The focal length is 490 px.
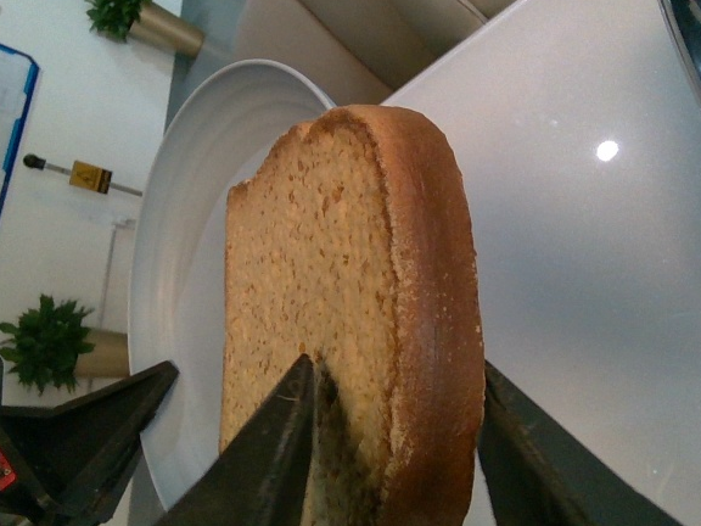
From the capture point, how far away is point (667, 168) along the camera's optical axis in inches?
15.49

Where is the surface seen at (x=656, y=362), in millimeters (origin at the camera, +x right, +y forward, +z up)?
(235, 368, -76)

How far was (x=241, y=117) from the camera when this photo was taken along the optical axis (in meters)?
0.214

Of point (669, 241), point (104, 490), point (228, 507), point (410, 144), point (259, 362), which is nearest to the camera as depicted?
point (228, 507)

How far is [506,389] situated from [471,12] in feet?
2.125

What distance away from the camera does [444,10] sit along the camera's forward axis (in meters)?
0.628

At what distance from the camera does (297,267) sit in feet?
0.408

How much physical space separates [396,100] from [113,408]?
580 mm

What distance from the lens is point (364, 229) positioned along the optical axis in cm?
9.2

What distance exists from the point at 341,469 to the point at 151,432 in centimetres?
20.0

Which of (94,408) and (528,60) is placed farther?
(528,60)

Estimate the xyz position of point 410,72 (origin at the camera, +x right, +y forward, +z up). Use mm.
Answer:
(97, 783, 308)

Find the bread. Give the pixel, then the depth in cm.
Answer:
[337,308], 10.1 cm

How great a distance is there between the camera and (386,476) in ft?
0.256

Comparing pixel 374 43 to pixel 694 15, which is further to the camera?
pixel 374 43

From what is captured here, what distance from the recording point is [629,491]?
0.215 feet

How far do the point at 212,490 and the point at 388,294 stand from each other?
40mm

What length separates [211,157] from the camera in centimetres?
24.2
